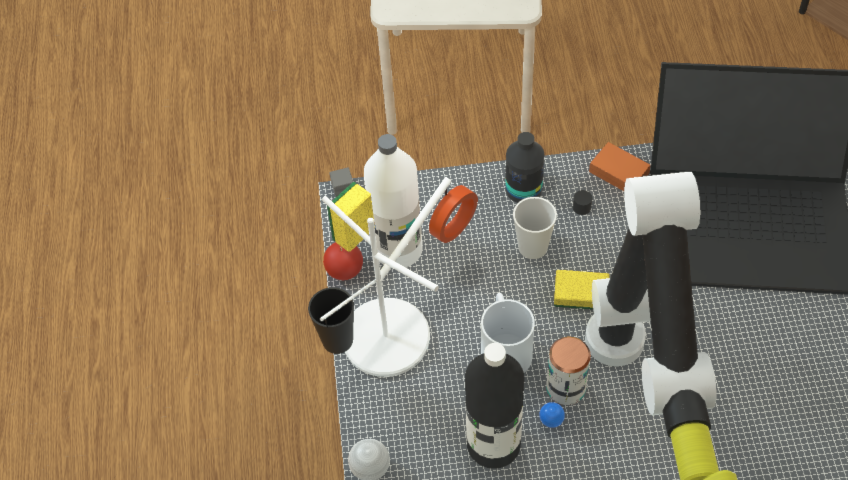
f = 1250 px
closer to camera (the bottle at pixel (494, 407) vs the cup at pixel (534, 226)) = The bottle.
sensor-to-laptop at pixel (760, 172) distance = 2.30m.
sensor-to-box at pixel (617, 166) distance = 2.31m.
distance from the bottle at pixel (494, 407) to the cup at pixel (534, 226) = 0.50m.
